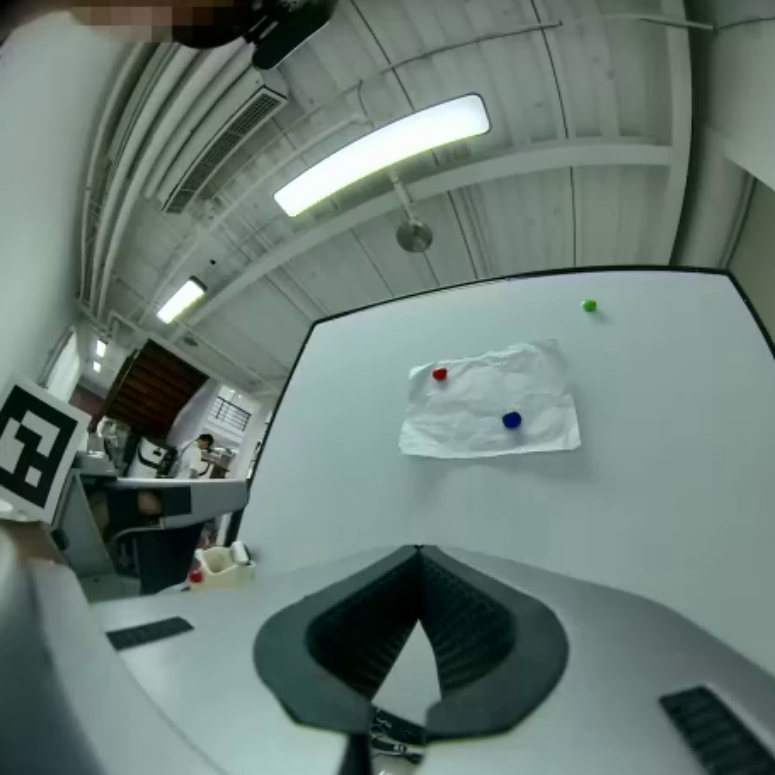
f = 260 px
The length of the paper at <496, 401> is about 30.4 centimetres.
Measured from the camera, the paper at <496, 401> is 44.6 centimetres away.
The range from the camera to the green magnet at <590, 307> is 45.3 centimetres.
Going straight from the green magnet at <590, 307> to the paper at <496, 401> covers 28.8 centimetres.
